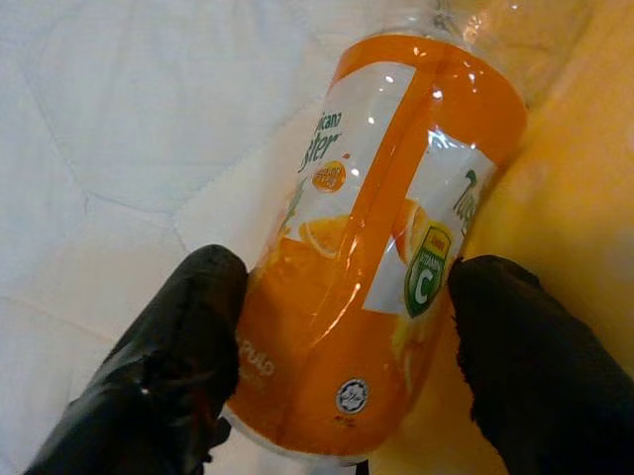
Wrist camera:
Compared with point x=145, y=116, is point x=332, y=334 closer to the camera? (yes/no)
Yes
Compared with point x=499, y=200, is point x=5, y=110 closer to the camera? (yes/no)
No
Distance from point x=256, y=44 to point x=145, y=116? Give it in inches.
About 2.0 inches.
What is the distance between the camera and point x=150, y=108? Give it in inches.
I'd say 6.1 inches.
